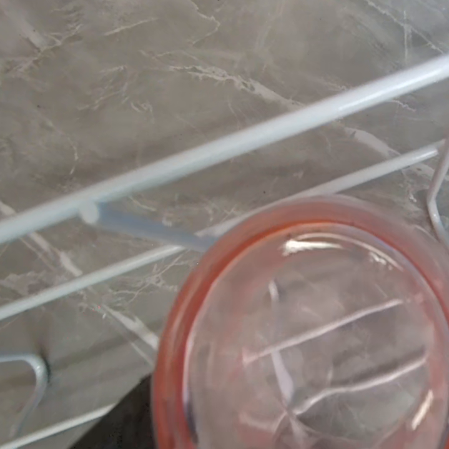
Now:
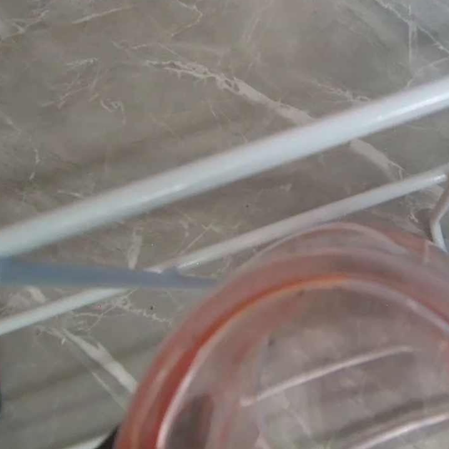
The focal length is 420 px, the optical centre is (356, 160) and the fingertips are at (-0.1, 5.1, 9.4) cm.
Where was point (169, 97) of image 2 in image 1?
[192, 97]
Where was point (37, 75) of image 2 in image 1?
[74, 81]
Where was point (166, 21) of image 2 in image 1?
[188, 31]
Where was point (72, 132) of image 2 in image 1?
[106, 131]
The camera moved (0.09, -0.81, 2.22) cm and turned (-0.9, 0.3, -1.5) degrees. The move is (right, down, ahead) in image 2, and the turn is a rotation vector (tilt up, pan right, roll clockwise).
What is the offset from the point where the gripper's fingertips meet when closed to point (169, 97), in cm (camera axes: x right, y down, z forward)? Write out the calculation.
Same point in image 1: (192, 97)
Lens distortion: small
With the camera's turn undone = (192, 97) rotated by (0.9, -0.3, 1.5) degrees = (191, 86)
Shift in x = 191 - 169 = 22 px
Pixels from centre = 191 - 356 = -165 px
Depth = (focal length × move right - pixels from centre × move ahead) / shift = (420 × 0.09 - (-165) × 2.22) / 22 = (37.8 - (-366.3)) / 22 = 404.1 / 22 = 18.4 cm
Right of the camera ≈ -8.2 cm
Down from the camera ≈ -2.6 cm
Offset = (right, down, depth) - fingertips = (-8.2, -2.6, 18.4) - (-0.1, 5.1, 9.4) = (-8.1, -7.7, 9.0) cm
If I closed now, would that point be between the fingertips? no
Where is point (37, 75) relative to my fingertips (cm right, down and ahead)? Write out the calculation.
Same point in image 1: (74, 81)
Lens distortion: small
With the camera's turn undone = (74, 81) rotated by (0.9, -0.3, 1.5) degrees = (72, 66)
Shift in x = 72 - 37 = 35 px
Pixels from centre = 72 - 356 = -284 px
Depth = (focal length × move right - pixels from centre × move ahead) / shift = (420 × 0.09 - (-284) × 2.22) / 35 = (37.8 - (-630.48)) / 35 = 668.28 / 35 = 19.1 cm
Right of the camera ≈ -14.5 cm
Down from the camera ≈ -3.6 cm
Offset = (right, down, depth) - fingertips = (-14.5, -3.6, 19.1) - (-0.1, 5.1, 9.4) = (-14.4, -8.7, 9.7) cm
If I closed now, would that point be between the fingertips? no
